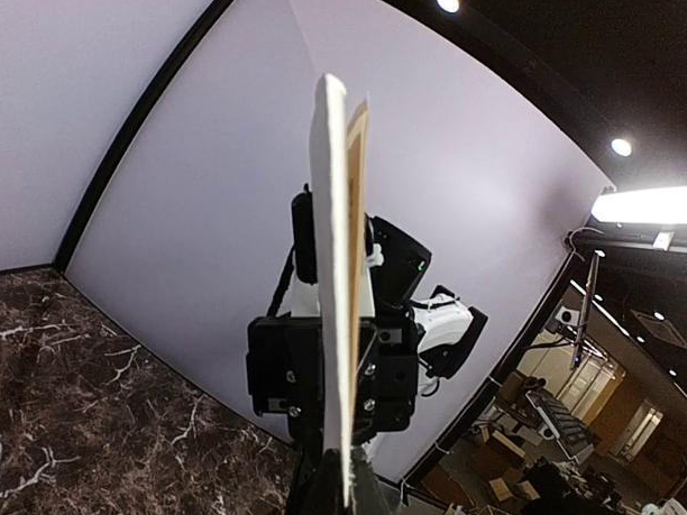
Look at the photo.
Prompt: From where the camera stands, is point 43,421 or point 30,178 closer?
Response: point 43,421

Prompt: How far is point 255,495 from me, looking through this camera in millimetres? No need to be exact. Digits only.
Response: 77

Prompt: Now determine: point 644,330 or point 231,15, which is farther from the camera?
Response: point 644,330

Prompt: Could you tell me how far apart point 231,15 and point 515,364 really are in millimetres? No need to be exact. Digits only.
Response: 1045

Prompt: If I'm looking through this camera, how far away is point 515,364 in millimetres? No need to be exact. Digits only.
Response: 799

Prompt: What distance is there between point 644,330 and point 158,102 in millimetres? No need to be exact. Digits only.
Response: 6538

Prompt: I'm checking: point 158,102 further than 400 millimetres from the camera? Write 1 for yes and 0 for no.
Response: 1

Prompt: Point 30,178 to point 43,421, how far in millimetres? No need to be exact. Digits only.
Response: 458

